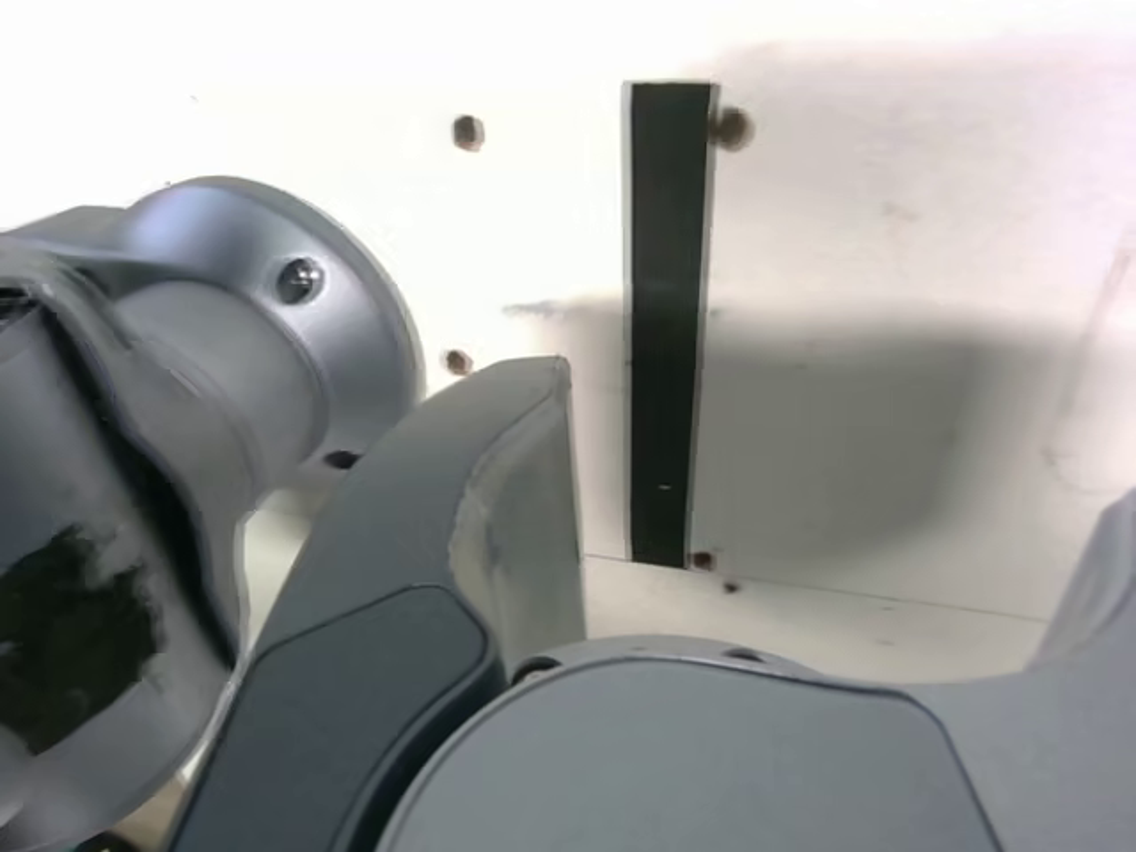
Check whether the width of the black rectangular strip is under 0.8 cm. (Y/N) N
